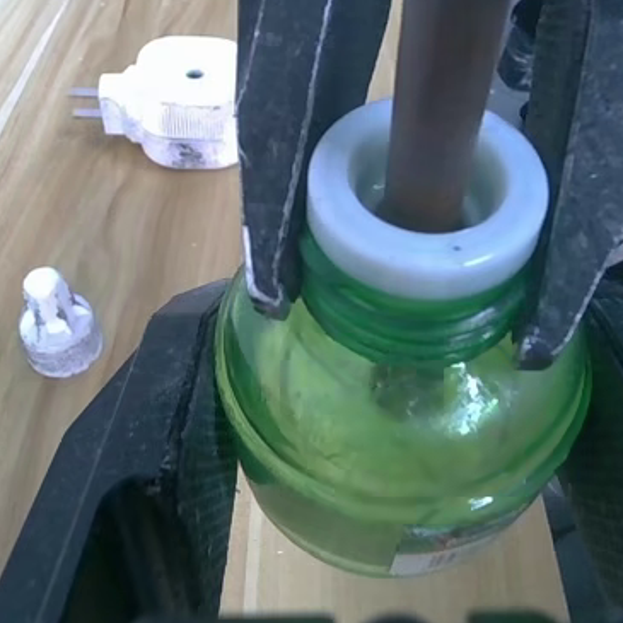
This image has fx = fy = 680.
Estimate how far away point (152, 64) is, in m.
0.318
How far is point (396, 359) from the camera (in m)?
0.062
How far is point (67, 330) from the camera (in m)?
0.236
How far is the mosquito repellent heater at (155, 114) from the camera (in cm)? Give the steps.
Physical size ≈ 5.8 cm
Edges: (154, 42), (156, 161)
Apparent size = √((156 - 154)² + (161 - 42)²) = 119 px
Distance = focal length × physical size / apparent size = 680 × 5.8 / 119 = 33.1 cm
